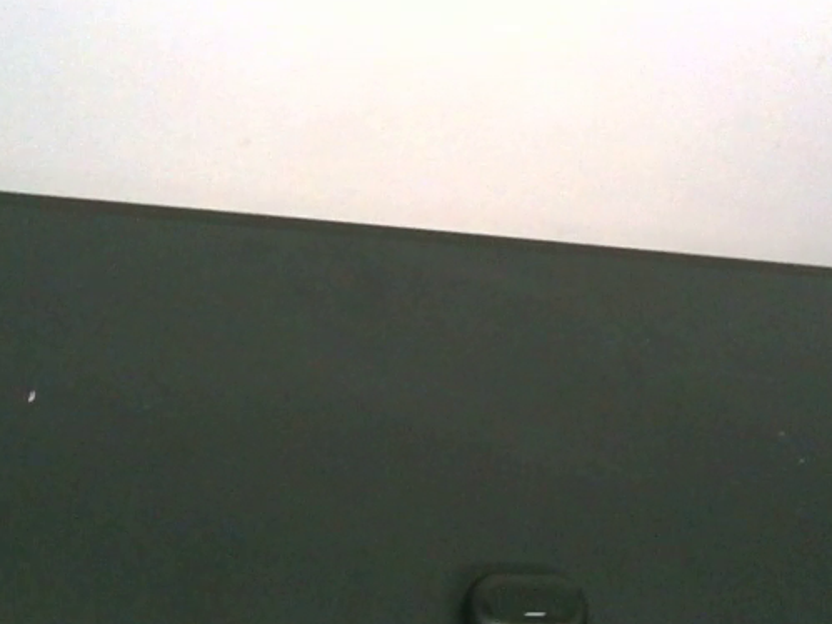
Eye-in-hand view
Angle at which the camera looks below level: 42°
